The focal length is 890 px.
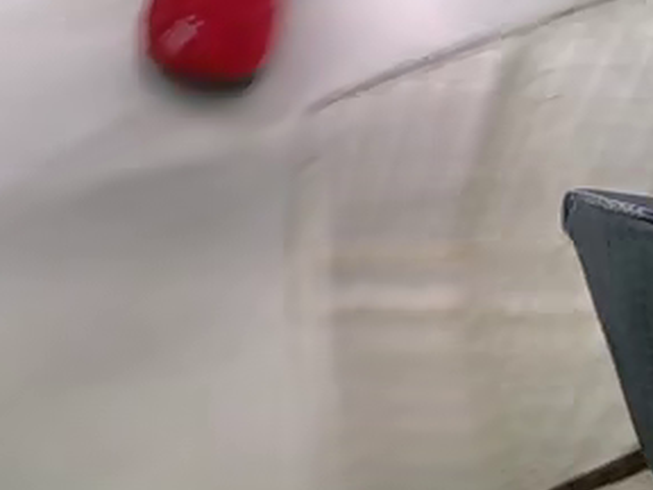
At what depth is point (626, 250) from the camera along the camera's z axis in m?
0.10

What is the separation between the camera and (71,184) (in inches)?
16.23

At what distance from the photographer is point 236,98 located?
1.531 ft

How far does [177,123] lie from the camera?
448 millimetres

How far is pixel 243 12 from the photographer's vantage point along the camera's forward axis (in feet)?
1.47
